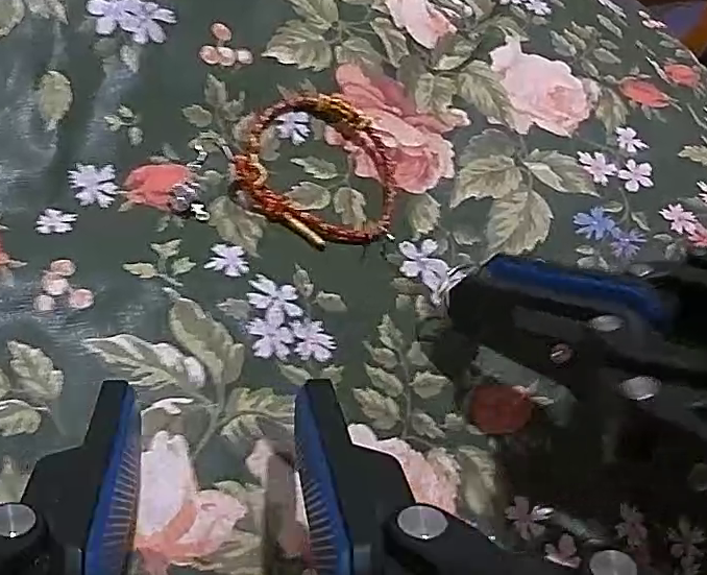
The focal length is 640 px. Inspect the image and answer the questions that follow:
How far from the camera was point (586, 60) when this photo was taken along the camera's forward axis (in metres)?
0.26

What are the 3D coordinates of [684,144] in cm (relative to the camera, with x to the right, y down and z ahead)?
(13.5, -5.3, 22.9)

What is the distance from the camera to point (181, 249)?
17.8cm

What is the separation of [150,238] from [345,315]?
2.41 inches

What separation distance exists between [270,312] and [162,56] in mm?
95

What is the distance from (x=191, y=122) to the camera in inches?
7.98

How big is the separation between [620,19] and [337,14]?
0.17 metres

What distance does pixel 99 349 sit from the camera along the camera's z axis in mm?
153

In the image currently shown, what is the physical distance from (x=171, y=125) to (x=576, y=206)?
0.14 m

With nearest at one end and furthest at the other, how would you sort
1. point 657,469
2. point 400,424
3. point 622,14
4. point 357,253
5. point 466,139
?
point 657,469 < point 400,424 < point 357,253 < point 466,139 < point 622,14

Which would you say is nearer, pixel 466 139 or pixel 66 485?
pixel 66 485

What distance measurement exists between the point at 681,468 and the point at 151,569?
11.2 centimetres

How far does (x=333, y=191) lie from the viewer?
216mm

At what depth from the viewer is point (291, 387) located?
0.554 ft

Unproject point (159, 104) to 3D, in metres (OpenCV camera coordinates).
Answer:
(-0.063, -0.060, 0.197)

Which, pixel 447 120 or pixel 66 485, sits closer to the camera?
pixel 66 485

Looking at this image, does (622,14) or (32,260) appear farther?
(622,14)

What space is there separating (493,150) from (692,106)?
0.11m

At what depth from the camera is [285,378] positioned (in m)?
0.17

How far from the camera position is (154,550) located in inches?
5.13

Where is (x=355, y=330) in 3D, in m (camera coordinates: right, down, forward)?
(0.001, 0.013, 0.189)

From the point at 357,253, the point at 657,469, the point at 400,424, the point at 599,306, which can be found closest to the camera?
the point at 657,469

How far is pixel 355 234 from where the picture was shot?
204mm
